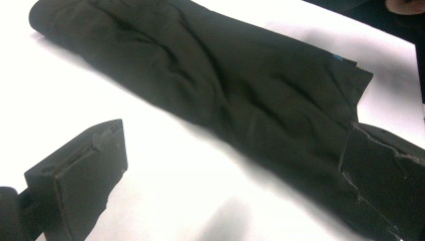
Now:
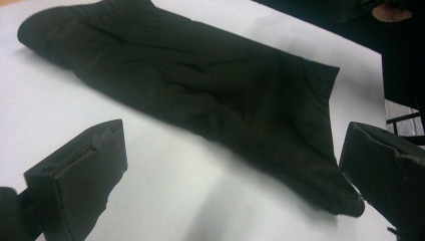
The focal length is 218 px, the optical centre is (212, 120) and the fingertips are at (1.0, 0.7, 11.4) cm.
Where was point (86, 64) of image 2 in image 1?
[93, 47]
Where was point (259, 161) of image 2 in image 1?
[270, 161]
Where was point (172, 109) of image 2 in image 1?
[178, 100]
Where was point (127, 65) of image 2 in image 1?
[136, 50]
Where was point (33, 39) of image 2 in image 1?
[43, 21]
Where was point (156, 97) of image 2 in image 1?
[162, 86]
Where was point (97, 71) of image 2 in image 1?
[105, 55]
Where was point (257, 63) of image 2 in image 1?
[278, 56]
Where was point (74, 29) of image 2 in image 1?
[82, 11]
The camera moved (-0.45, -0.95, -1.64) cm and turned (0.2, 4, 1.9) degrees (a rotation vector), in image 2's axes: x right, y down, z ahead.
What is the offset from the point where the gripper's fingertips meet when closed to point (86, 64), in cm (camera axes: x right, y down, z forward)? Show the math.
Match in image 1: (93, 47)
Lens distortion: small
Without the rotation = (93, 47) rotated by (-0.2, -4, -1.9) degrees = (70, 49)
Shift in x = 70 - 86 = -16 px
Pixels from centre = 70 - 212 = -142 px
Depth = (focal length * move right - pixels from centre * move ahead) / shift = (218 * (-0.45) - (-142) * (-1.64)) / (-16) = (-98.1 - 232.88) / (-16) = -330.98 / (-16) = 20.7 cm
Right of the camera ~ -12.1 cm
Down from the camera ~ -5.4 cm
Offset = (right, down, depth) - fingertips = (-12.1, -5.4, 20.7) - (1.0, 0.7, 11.4) = (-13.1, -6.1, 9.3) cm
Is that point where the fingertips would close? no
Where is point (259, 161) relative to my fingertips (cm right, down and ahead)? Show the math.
Match in image 1: (270, 161)
Lens distortion: small
Without the rotation = (270, 161) rotated by (-0.2, -4, -1.9) degrees = (255, 159)
Shift in x = 255 - 259 = -4 px, too small to triangulate
Depth by eye ~ 18.8 cm
Right of the camera = (x - centre x) * depth / focal length = (259 - 212) * 18.8 / 218 = 4.1 cm
Down from the camera = (y - centre y) * depth / focal length = (161 - 120) * 18.8 / 218 = 3.5 cm
Offset = (right, down, depth) - fingertips = (4.1, 3.5, 18.8) - (1.0, 0.7, 11.4) = (3.1, 2.8, 7.4) cm
Is that point where the fingertips would close? no
